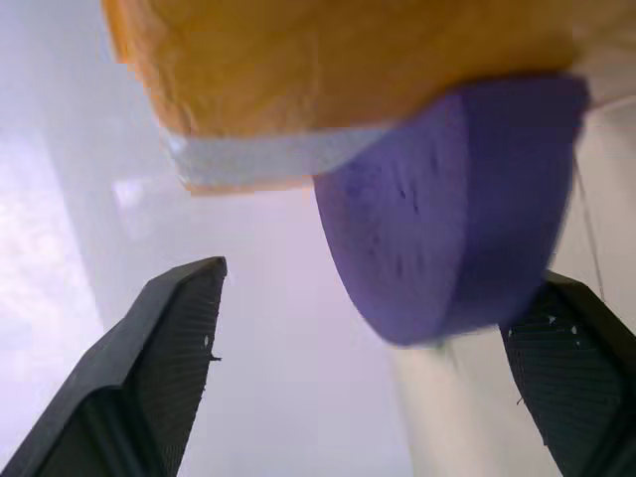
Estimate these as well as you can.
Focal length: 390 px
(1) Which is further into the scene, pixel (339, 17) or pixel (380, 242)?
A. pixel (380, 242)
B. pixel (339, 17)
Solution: A
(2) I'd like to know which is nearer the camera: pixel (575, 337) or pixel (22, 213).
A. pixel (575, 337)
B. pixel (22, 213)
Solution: A
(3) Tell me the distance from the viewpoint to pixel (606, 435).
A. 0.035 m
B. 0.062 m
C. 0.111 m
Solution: B
